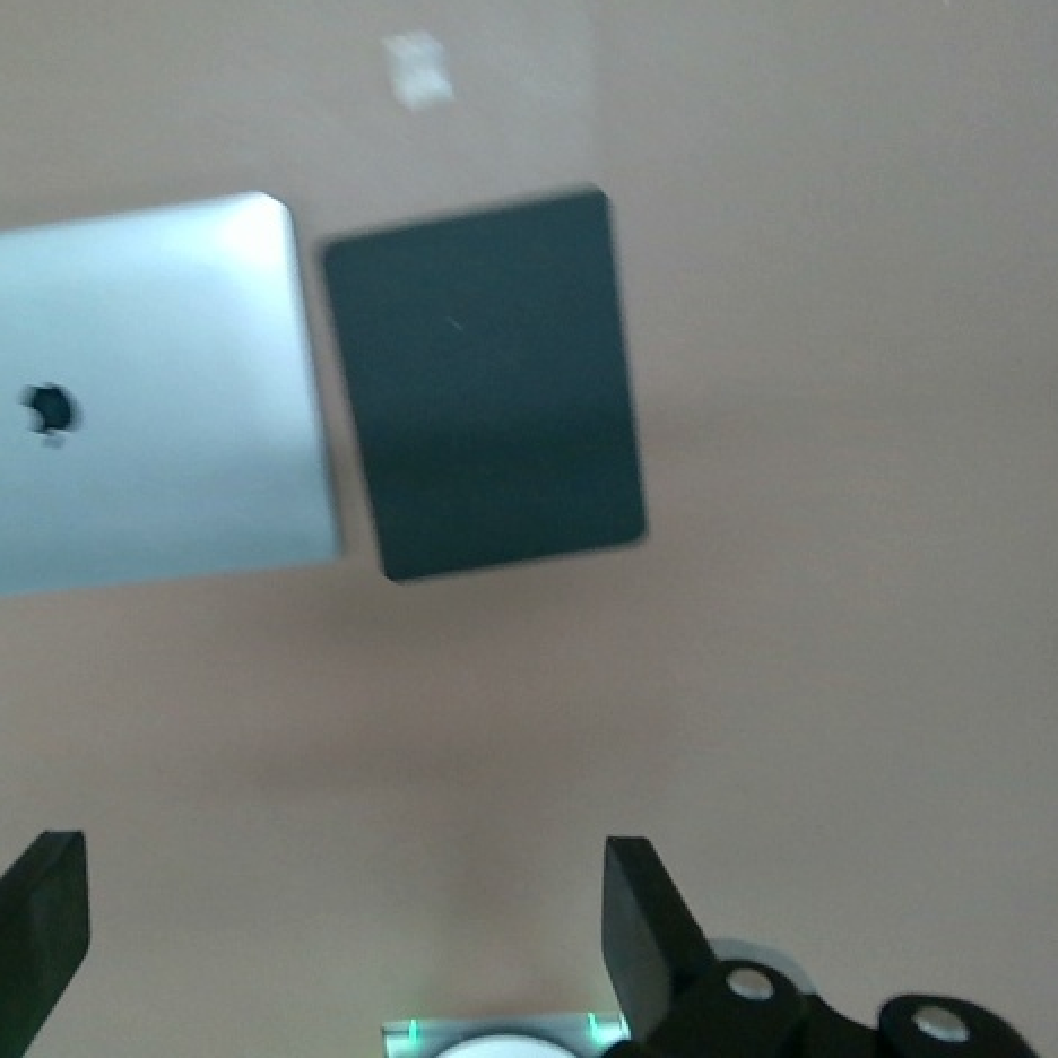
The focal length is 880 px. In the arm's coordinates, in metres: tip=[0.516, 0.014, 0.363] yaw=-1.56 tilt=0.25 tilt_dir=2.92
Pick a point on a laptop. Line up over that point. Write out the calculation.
Laptop: pixel (59, 426)
Spot straight below the gripper: (421, 424)
Error right in the picture ≈ -0.211 m
Error up in the picture ≈ 0.004 m
Picture right, in the arm's axes = (cos(yaw), sin(yaw)) = (cos(-1.56), sin(-1.56)) = (0.011, -1.000)
Picture up, in the arm's axes = (-sin(yaw), cos(yaw)) = (1.000, 0.011)
Move = error right * picture right + error up * picture up = -0.211 * (0.011, -1.000) + 0.004 * (1.000, 0.011) = (0.002, 0.211) m
Goal = tip + move = (0.516, 0.014) + (0.002, 0.211) = (0.518, 0.225) m
Length of the move = sqrt(0.002^2 + 0.211^2) = 0.211 m
Lined up before the move (within 0.02 m)? 0.211 >= 0.02, so no
